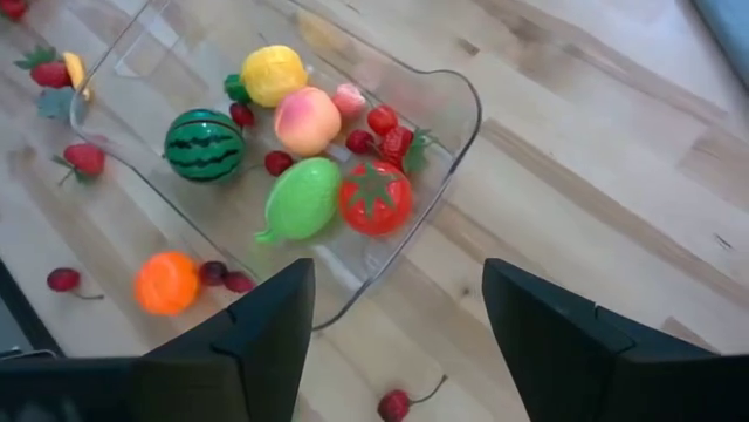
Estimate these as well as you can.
The gripper needs to line up with the green fruit at (300, 205); what side-to-side move does that take in millimetres?
Answer:
left: 65 millimeters
The gripper needs to line up with the tomato at (376, 195); what side-to-side move does that take in millimetres?
Answer:
left: 9 millimeters
The gripper needs to line up with the yellow fruit at (274, 74); what side-to-side move does that take in millimetres?
Answer:
left: 92 millimeters
The gripper needs to line up with the small red cherry at (279, 160); what side-to-side move does that take in millimetres?
Answer:
left: 89 millimeters
fingertips to the tomato at (376, 195), forward component along the gripper's axis only in millimetres?
Answer:
153 millimeters
wrist cam: the yellow fruit at (274, 74) above or below the jaws' center line, how far
In millimetres, please.
Answer:
up: 50 millimeters
